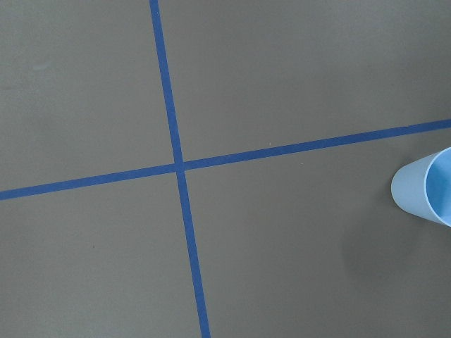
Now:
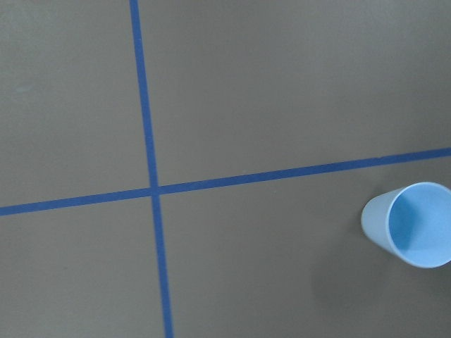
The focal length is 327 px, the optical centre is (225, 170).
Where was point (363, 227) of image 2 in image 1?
[393, 196]
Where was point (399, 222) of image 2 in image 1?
[430, 190]
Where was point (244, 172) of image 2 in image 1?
[269, 145]
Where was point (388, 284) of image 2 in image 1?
[419, 253]
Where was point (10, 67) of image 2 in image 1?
[25, 45]
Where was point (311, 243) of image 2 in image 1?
[340, 215]
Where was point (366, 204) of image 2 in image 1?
[396, 173]
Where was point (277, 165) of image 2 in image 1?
[304, 137]
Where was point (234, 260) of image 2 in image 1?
[262, 234]
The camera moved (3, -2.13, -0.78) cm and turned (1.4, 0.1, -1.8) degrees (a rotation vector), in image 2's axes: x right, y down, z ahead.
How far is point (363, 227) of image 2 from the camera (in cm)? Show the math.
Same point in image 1: (393, 196)
Lens distortion: small
With the camera's turn undone = (393, 196) rotated by (-1.4, -0.1, 1.8) degrees = (392, 209)
Disparity in x = 392 - 363 = 29 px
Pixels from centre = 392 - 225 = 167 px
Depth = (focal length · move right - pixels from centre · move ahead) / disparity = (327 · 3 - 167 · (-0.78)) / 29 = (981 - (-130.26)) / 29 = 1111.26 / 29 = 38.3 cm
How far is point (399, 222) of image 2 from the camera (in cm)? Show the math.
Same point in image 1: (430, 190)
Lens distortion: small
With the camera's turn undone = (430, 190) rotated by (-1.4, -0.1, 1.8) degrees = (429, 204)
Disparity in x = 429 - 399 = 30 px
Pixels from centre = 429 - 225 = 204 px
Depth = (focal length · move right - pixels from centre · move ahead) / disparity = (327 · 3 - 204 · (-0.78)) / 30 = (981 - (-159.12)) / 30 = 1140.12 / 30 = 38.0 cm
